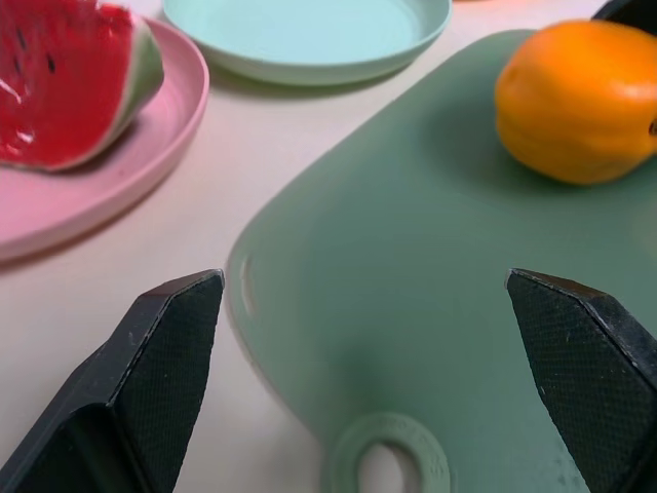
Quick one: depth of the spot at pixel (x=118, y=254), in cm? 17.2 cm.
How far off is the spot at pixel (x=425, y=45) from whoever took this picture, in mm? 257 mm.
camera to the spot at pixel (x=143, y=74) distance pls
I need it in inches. 7.3 in.
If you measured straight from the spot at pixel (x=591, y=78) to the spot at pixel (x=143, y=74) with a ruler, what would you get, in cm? 19.0 cm.
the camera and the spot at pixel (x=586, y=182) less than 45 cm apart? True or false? True.
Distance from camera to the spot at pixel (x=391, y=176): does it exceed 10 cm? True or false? True.
